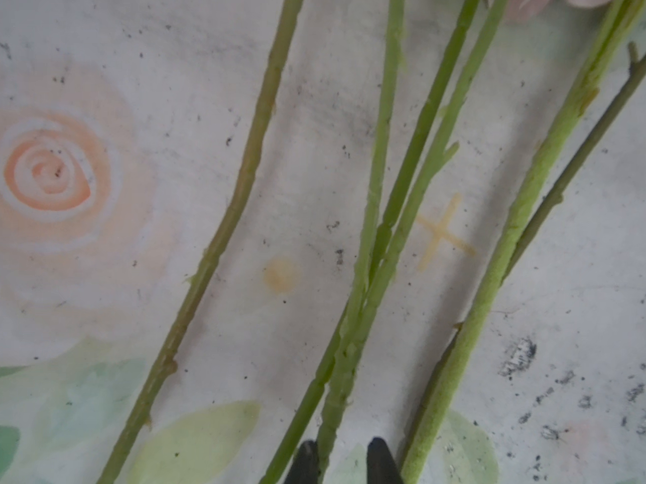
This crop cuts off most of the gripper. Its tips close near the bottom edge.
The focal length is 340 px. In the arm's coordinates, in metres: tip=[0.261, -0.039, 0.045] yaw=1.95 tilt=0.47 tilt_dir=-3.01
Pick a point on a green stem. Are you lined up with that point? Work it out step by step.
Green stem: at (163, 366)
Spot straight below the gripper: (329, 410)
Error right in the image ≈ -0.059 m
Error up in the image ≈ 0.018 m
Image right, in the arm's axes = (cos(yaw), sin(yaw)) = (cos(1.95), sin(1.95)) = (-0.370, 0.929)
Image up, in the arm's axes = (-sin(yaw), cos(yaw)) = (-0.929, -0.370)
Move = error right × image right + error up × image up = -0.059 × (-0.370, 0.929) + 0.018 × (-0.929, -0.370) = (0.005, -0.061) m
Goal = tip + move = (0.261, -0.039) + (0.005, -0.061) = (0.266, -0.100) m
Distance to move = √(0.005² + (-0.061)²) = 0.061 m
Lined up (within 0.02 m)? 0.061 ≥ 0.02, so no
